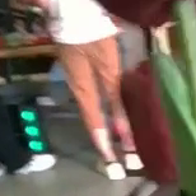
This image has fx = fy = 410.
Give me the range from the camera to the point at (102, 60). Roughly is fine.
About 243cm from the camera.
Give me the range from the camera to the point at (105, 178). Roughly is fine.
About 262cm from the camera.
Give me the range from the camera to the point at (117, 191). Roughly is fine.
About 242cm from the camera.
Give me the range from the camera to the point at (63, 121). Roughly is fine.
About 370cm from the camera.
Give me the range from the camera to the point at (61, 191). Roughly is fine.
About 257cm from the camera.
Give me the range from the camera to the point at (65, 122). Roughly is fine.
About 370cm from the camera.
